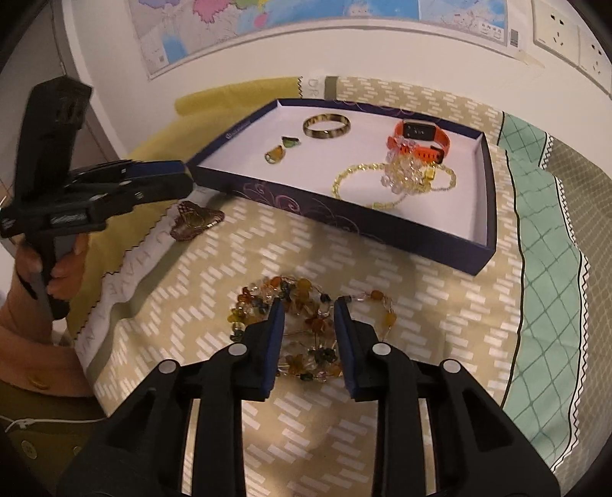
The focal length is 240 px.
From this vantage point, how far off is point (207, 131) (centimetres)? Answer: 35.7 cm
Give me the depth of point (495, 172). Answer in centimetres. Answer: 19.2 cm
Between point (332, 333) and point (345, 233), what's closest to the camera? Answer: point (332, 333)
